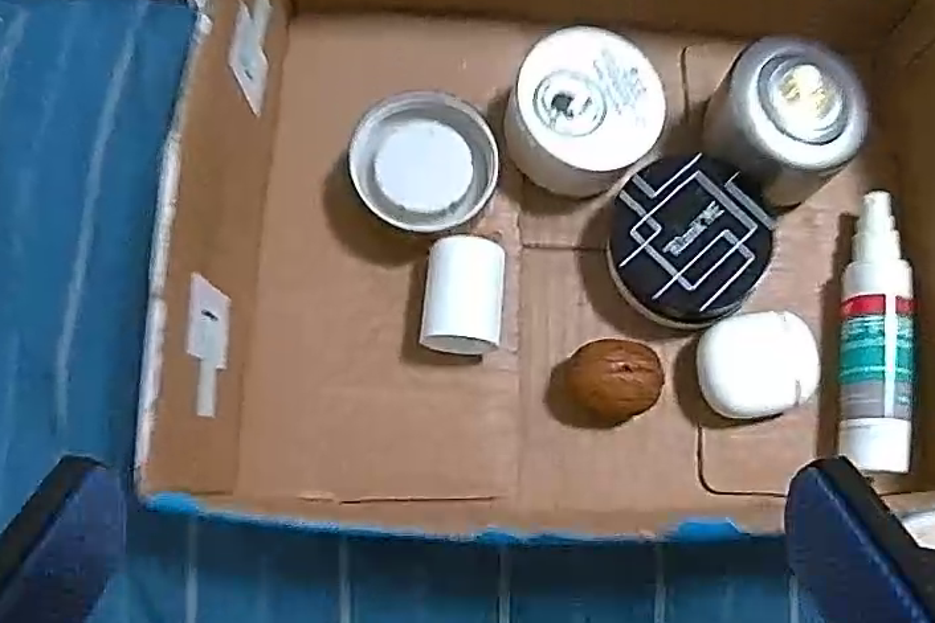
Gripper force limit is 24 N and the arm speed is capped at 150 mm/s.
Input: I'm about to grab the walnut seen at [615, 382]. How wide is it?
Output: It measures about 42 mm.
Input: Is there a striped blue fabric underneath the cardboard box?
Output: Yes, a striped blue fabric lies under the box.
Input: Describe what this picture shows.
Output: A gripper's two dark jaws reach toward an open cardboard box holding several containers, lids and other small items on a blue striped cloth.
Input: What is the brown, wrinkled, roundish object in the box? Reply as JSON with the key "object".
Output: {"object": "walnut"}
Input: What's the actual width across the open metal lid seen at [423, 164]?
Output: Looks like 64 mm.
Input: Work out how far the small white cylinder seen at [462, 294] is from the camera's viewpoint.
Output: Close to 322 mm.
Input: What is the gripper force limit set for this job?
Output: The gripper force limit is 24 N.
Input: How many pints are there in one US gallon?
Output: Eight pints
